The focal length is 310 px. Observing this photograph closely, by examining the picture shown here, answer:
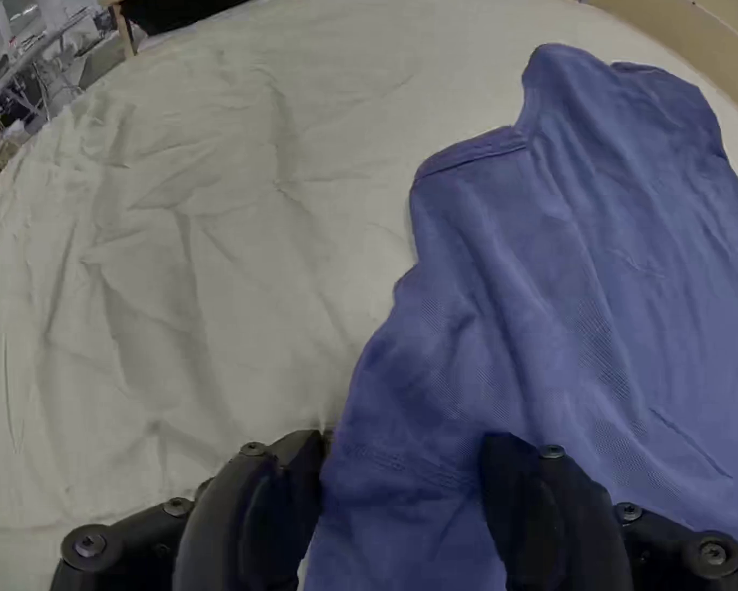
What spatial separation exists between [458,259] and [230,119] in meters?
0.181

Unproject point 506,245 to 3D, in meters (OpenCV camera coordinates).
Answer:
(0.060, -0.022, 0.124)

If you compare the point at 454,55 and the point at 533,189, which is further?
the point at 454,55

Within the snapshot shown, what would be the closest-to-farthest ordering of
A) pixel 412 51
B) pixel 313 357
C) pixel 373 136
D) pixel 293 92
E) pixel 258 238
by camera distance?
1. pixel 313 357
2. pixel 258 238
3. pixel 373 136
4. pixel 293 92
5. pixel 412 51

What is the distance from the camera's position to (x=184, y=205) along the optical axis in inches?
5.78

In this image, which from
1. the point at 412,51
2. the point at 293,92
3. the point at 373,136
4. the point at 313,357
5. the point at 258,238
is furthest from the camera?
the point at 412,51

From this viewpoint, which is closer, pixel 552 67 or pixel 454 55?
pixel 552 67

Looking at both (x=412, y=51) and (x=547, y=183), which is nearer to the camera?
(x=547, y=183)

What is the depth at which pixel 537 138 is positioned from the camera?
0.477ft

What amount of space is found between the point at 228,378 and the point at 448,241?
10.6 centimetres

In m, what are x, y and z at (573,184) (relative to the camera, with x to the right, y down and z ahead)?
(0.109, -0.062, 0.135)

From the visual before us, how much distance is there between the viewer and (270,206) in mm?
140

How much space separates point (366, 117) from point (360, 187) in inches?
2.38

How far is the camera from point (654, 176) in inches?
4.89

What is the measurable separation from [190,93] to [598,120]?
12.59 inches

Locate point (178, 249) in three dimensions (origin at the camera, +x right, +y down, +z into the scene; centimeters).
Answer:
(-9.5, -2.3, 13.5)

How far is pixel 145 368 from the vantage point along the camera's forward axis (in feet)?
0.368

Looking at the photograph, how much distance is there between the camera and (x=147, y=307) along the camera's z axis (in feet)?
0.403

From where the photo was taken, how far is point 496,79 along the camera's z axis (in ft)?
0.611

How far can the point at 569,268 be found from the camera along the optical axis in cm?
12.0

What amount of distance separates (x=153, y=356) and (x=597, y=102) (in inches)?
11.70

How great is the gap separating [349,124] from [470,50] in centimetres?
16.8

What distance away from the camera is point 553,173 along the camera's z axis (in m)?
0.137
